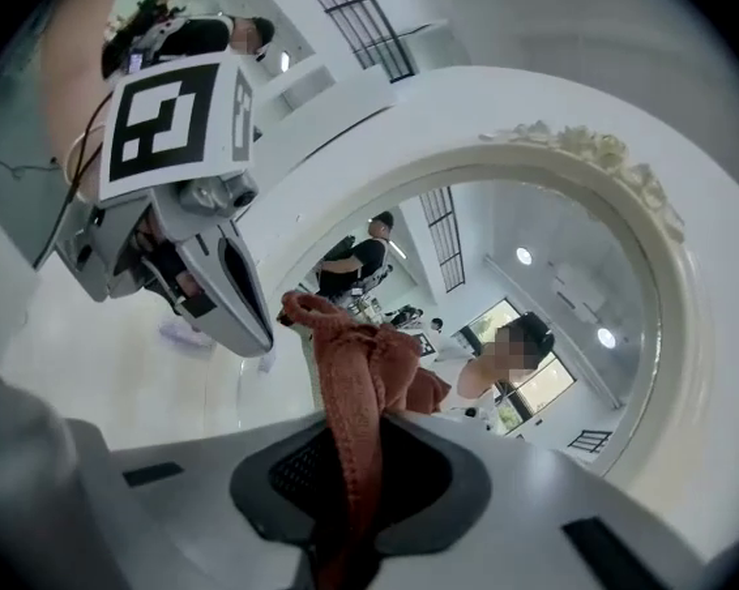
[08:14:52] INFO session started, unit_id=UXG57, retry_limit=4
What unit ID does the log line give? UXG57
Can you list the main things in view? Mirror, grippers, reddish fabric, printed marker, people, ceiling lights
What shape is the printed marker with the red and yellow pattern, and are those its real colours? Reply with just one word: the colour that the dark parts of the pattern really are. Black
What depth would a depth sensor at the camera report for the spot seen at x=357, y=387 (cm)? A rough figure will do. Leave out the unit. 9
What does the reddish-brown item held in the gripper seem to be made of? It seems to be made of soft fabric.
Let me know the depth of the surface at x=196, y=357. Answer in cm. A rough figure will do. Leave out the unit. 32
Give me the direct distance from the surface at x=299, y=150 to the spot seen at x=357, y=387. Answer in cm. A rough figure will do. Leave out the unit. 125
